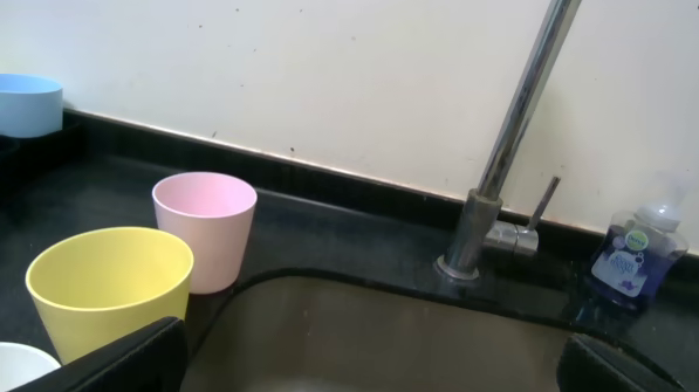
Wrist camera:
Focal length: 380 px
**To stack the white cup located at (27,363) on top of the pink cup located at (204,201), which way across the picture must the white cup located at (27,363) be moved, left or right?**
right

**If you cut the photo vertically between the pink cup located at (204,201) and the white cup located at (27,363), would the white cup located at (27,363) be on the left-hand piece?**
yes

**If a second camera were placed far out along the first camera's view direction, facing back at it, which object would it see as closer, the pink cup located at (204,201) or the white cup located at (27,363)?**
the pink cup

